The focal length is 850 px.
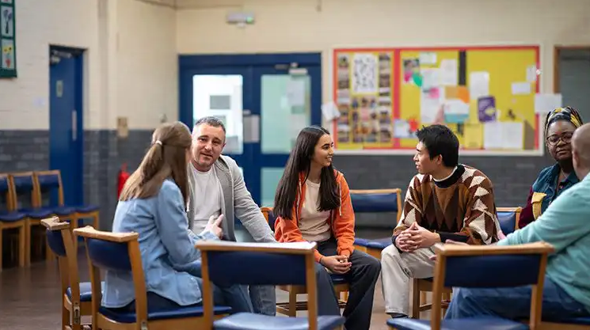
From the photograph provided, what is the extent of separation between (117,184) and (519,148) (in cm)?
451

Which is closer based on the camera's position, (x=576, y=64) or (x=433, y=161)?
(x=433, y=161)

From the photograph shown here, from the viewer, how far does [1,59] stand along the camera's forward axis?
7.81 meters

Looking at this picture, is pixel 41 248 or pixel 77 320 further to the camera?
pixel 41 248

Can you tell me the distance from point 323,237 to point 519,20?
5.91 metres

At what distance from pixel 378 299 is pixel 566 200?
10.6ft

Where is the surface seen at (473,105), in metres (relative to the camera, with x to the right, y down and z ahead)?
(2.04, -0.68, 9.68)

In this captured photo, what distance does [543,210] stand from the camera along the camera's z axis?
13.8ft

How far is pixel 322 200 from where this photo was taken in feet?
14.9

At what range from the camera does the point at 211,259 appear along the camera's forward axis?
122 inches

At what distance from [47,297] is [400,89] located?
200 inches

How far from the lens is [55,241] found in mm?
3937

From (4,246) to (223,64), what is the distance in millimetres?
3724

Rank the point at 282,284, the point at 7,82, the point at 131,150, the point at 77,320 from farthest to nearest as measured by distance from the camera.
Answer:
the point at 131,150 > the point at 7,82 > the point at 77,320 > the point at 282,284

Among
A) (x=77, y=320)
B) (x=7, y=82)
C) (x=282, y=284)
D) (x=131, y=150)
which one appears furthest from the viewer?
(x=131, y=150)

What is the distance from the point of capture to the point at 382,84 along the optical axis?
32.6 feet

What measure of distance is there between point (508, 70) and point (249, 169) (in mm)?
3301

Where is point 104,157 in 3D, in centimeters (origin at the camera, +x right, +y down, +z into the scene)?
(-204, -8, 915)

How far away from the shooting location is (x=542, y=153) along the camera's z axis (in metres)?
9.61

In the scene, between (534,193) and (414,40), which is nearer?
(534,193)

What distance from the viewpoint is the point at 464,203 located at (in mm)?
4254

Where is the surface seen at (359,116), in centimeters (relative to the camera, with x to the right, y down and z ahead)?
(76, -57, 1005)

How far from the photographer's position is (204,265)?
311cm
